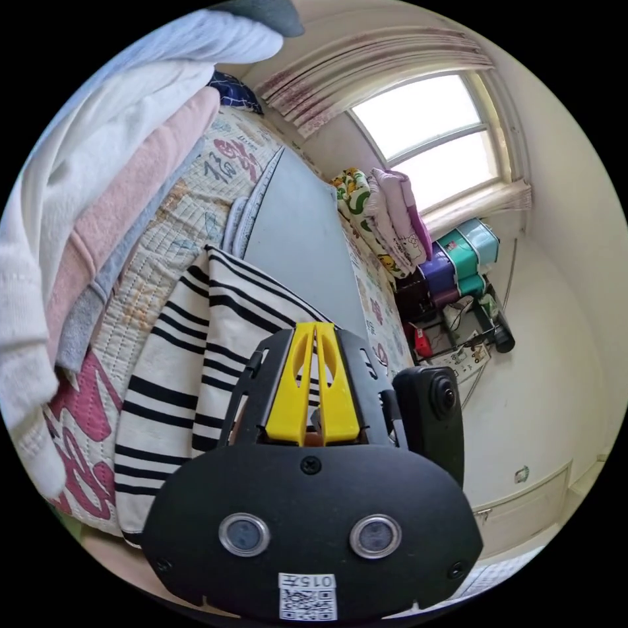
straight-line distance the surface at (175, 264) to the quilted bedspread at (194, 208) (centimetres) = 17
viewer distance to the quilted bedspread at (194, 208) (centimetres) = 32
nearest pick (the surface at (265, 462), the surface at (184, 223)) = surface at (265, 462)
depth at the surface at (417, 200) (centimetres) = 222
dist the surface at (265, 462) to the surface at (184, 223) (centimetres) = 41
